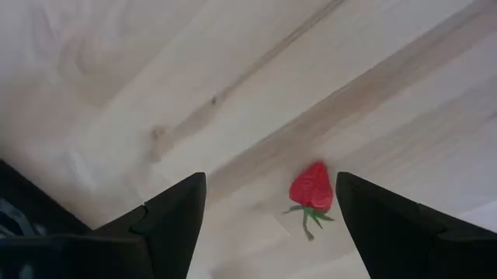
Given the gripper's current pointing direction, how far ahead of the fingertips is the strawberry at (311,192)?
6.5 centimeters
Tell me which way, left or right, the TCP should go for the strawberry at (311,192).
right
